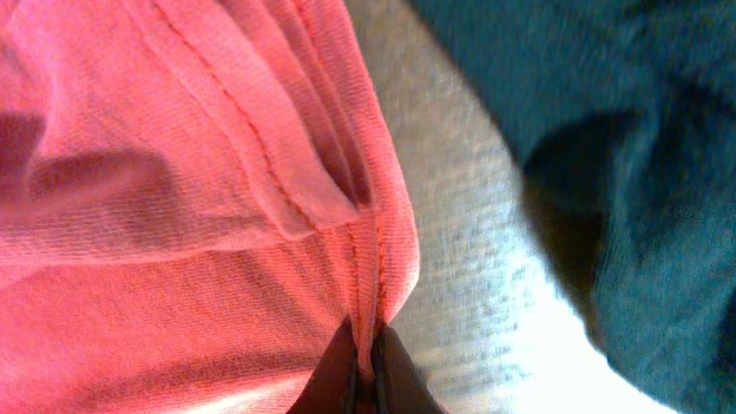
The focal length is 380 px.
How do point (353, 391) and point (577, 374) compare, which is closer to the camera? point (353, 391)
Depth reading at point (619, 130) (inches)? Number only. 3
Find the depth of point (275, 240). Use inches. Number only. 3
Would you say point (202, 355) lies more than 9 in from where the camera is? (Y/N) N
